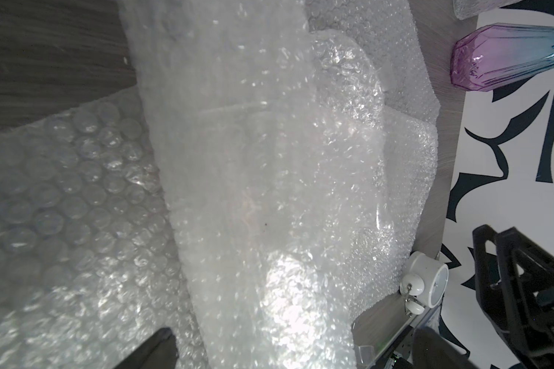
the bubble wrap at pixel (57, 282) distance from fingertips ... 11 cm.
